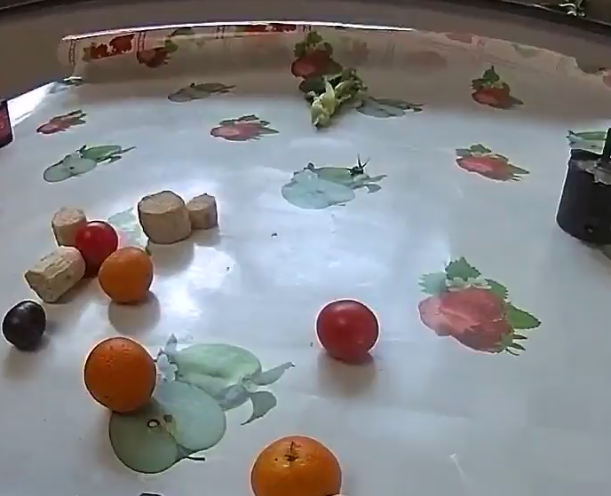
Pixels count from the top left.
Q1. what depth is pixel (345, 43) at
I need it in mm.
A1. Depth: 775 millimetres.

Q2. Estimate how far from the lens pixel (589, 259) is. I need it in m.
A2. 0.376 metres, roughly.

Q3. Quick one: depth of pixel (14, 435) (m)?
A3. The depth is 0.240 metres.

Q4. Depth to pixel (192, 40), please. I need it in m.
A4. Maybe 0.761 metres.

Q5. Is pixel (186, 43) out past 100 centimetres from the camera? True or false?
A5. False

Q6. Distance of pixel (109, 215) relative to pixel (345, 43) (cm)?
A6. Estimated: 48.6 centimetres.

